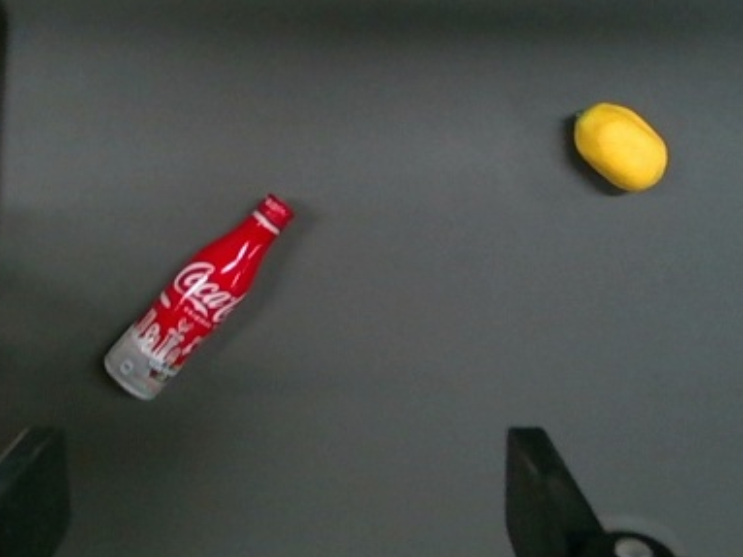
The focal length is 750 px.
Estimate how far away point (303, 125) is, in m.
0.62
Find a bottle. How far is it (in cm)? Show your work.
Pixel: (210, 286)
Endpoints: (121, 385), (284, 204)
Size in pixels = √((284 − 121)² + (385 − 204)²) = 244 px
Actual size ≈ 19.0 cm
Depth = focal length × actual size / size in pixels = 750 × 19.0 / 244 = 58.4 cm
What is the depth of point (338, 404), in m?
0.63
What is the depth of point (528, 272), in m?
0.63
